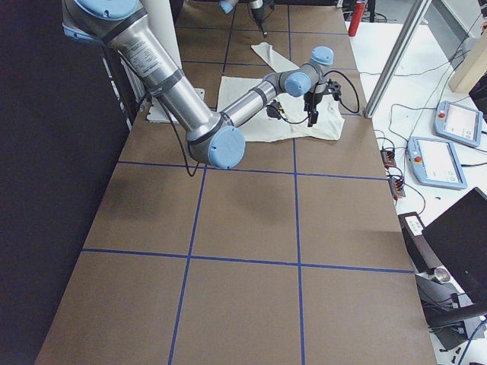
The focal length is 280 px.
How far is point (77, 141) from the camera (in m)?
1.035
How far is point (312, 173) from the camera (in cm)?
123.2
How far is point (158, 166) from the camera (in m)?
1.256
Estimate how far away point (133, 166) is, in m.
1.251
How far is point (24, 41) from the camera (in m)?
0.752
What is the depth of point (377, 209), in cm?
112.8
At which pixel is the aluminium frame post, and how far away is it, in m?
(409, 24), 1.059 m
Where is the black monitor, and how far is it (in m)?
(458, 238), 0.870 m
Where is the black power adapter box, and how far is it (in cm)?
(422, 257), 106.7 cm
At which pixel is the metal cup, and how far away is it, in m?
(441, 274), 1.062 m
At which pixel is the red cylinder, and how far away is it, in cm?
(358, 12), 196.0 cm
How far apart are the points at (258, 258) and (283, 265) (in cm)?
9.2
